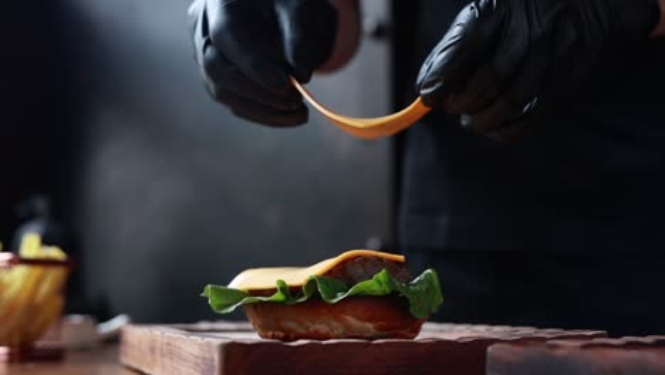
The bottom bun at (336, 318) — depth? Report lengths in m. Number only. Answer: 0.843
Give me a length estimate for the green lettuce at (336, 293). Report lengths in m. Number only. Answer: 0.138
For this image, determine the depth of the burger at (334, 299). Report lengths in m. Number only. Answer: 0.838
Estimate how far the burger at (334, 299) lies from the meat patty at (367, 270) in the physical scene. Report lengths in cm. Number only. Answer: 3.9
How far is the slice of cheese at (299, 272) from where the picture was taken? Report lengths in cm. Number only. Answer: 86.9
